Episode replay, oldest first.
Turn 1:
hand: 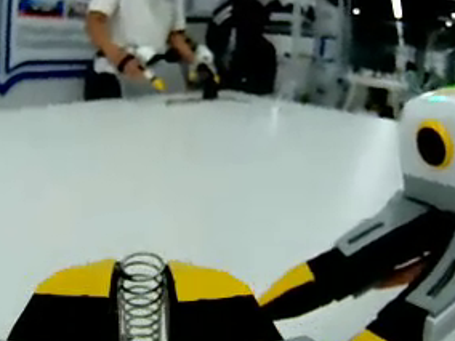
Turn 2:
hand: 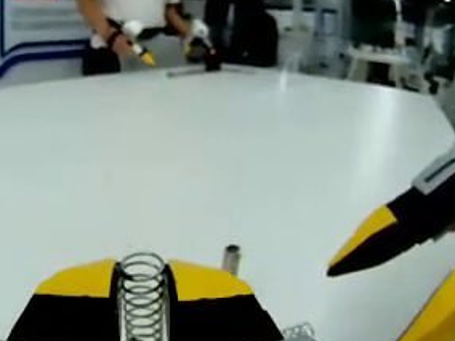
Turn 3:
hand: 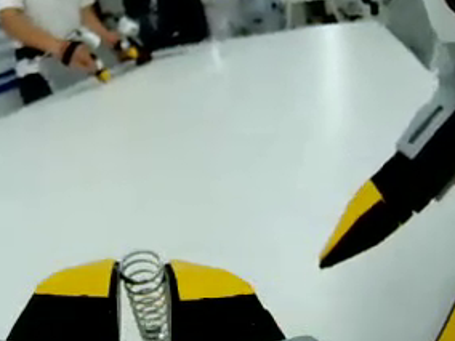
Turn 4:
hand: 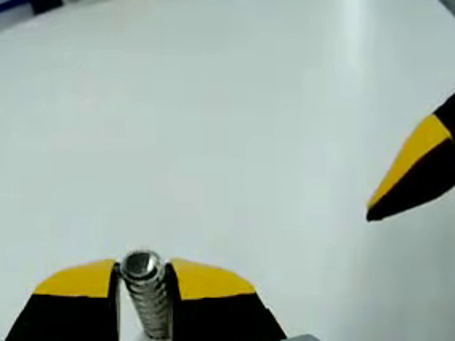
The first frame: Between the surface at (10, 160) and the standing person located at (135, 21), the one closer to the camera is the surface at (10, 160).
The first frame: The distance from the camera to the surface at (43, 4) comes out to 73 inches.
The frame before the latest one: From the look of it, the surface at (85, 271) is 4 inches from the camera.
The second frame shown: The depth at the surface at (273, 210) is 15 inches.
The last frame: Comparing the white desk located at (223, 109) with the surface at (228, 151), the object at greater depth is the white desk located at (223, 109).
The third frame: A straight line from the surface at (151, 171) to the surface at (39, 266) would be 8 inches long.
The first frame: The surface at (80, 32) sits 87 inches from the camera.
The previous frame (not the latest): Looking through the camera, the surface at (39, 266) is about 11 inches away.
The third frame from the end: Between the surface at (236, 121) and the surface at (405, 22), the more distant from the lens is the surface at (405, 22).
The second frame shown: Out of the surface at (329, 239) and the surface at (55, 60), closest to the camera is the surface at (329, 239).
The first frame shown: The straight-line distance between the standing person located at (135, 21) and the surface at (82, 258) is 51 inches.
